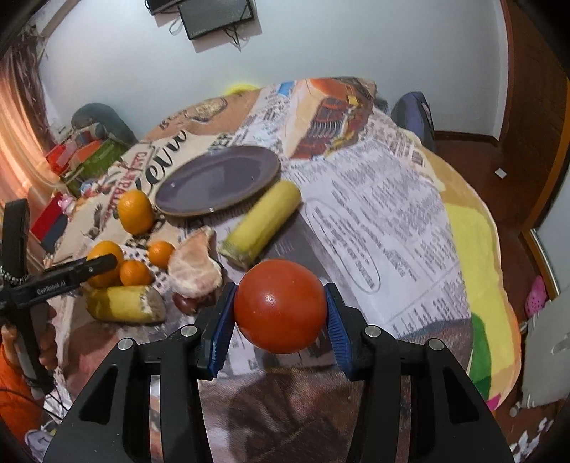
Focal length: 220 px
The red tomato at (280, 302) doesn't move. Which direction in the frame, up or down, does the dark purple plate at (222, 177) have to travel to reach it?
down
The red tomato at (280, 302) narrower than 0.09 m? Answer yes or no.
yes
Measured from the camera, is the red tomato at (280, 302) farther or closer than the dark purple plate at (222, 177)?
closer
